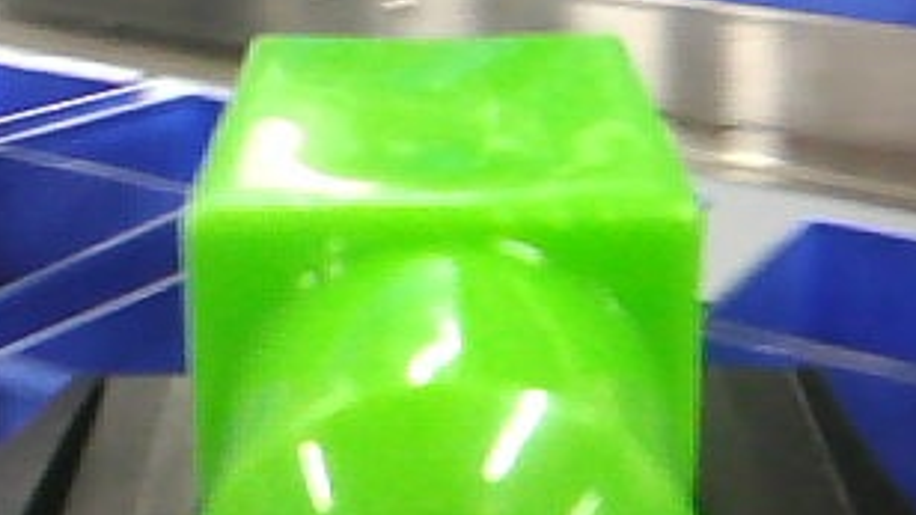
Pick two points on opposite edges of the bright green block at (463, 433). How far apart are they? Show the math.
Actual size ≈ 3.2 cm
Edge pixels: (197, 433), (700, 433)
Size in the image = 700 − 197 = 503 px
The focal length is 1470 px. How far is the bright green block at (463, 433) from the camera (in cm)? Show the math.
Distance = focal length × actual size / size in the image = 1470 × 3.2 / 503 = 9.4 cm
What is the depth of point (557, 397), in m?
0.082
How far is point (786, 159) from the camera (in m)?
0.913
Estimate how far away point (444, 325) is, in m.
0.085
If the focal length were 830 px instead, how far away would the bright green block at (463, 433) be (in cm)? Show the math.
Distance = focal length × actual size / size in the image = 830 × 3.2 / 503 = 5.3 cm
